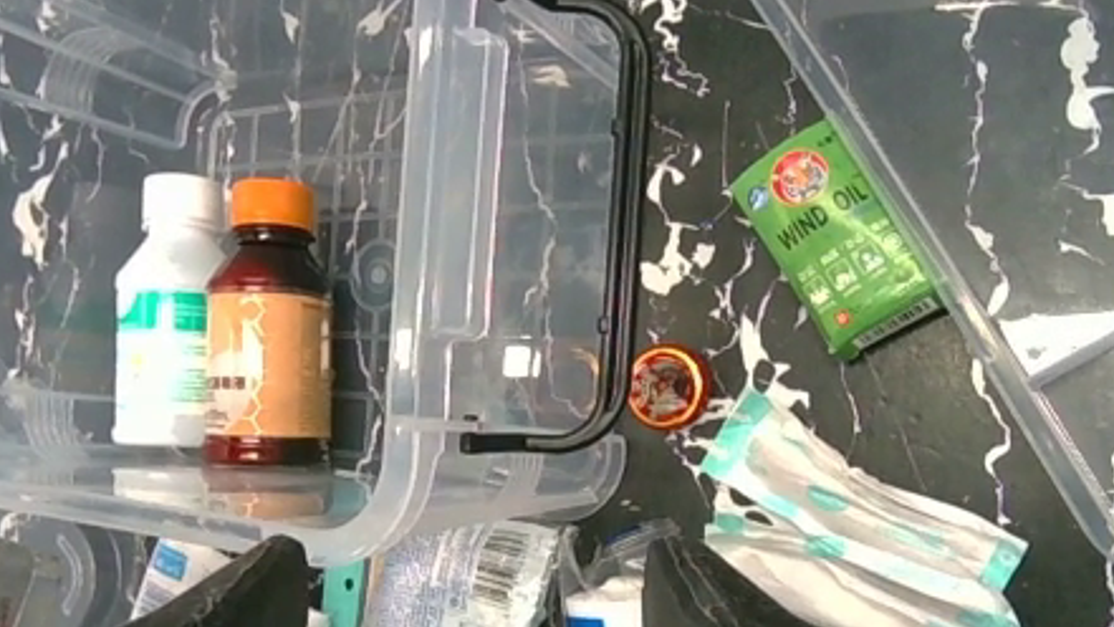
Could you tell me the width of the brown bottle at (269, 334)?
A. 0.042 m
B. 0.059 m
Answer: A. 0.042 m
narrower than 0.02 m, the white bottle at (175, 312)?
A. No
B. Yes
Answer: A. No
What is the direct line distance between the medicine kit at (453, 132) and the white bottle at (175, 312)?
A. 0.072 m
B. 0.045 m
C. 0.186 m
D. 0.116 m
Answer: C. 0.186 m
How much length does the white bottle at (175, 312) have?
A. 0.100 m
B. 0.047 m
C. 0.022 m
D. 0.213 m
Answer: A. 0.100 m
